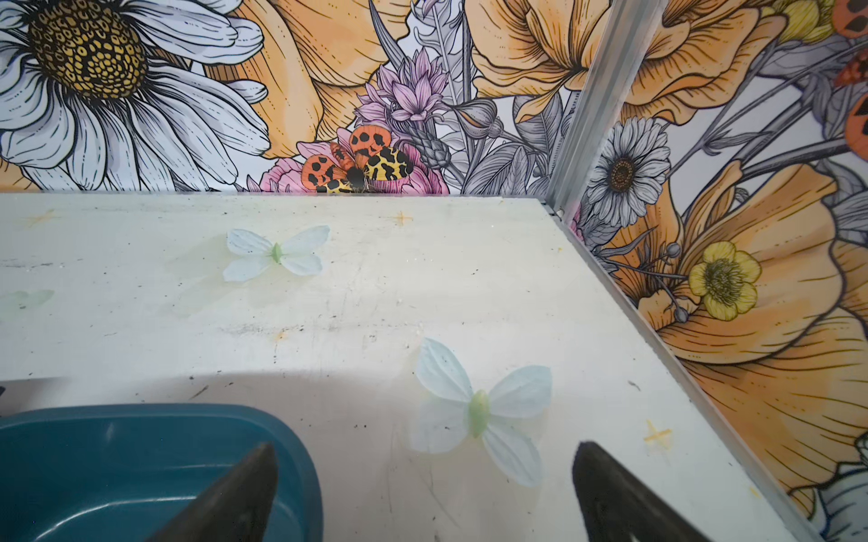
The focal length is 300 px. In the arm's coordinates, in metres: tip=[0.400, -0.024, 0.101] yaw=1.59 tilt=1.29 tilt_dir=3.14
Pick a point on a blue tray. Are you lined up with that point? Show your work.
Blue tray: pixel (101, 469)
Going straight down, the gripper lands at: (410, 534)
Error right in the image ≈ -0.147 m
Error up in the image ≈ 0.017 m
Image right, in the arm's axes = (cos(yaw), sin(yaw)) = (cos(1.59), sin(1.59)) = (-0.019, 1.000)
Image up, in the arm's axes = (-sin(yaw), cos(yaw)) = (-1.000, -0.019)
Move = error right × image right + error up × image up = -0.147 × (-0.019, 1.000) + 0.017 × (-1.000, -0.019) = (-0.014, -0.147) m
Goal = tip + move = (0.400, -0.024) + (-0.014, -0.147) = (0.386, -0.171) m
Distance to move = √((-0.014)² + (-0.147)²) = 0.148 m
Lined up (within 0.02 m)? 0.148 ≥ 0.02, so no
